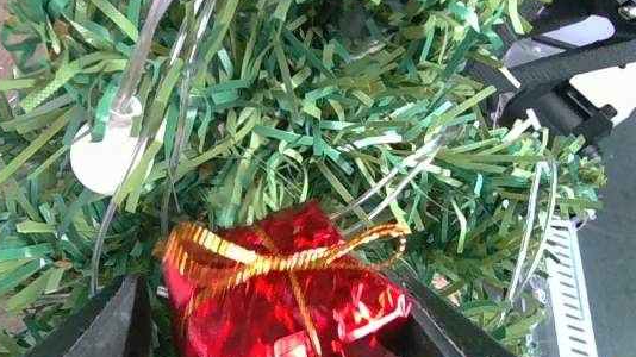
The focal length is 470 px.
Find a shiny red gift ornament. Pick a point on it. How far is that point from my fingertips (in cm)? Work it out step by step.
Where the fingertips would meet: pixel (262, 300), depth ≈ 9.5 cm
Shiny red gift ornament: pixel (287, 325), depth ≈ 7.4 cm
Ahead = object depth − fingertip depth = 7.4 − 9.5 = -2.1 cm
Right of the fingertips ≈ 0.4 cm
Down from the fingertips ≈ -0.3 cm
Distance = √(ahead² + right² + down²) = √((-2.1)² + 0.4² + (-0.3)²) = 2.2 cm
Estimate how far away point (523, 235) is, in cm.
11.7
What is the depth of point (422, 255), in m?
0.127
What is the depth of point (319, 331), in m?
0.074
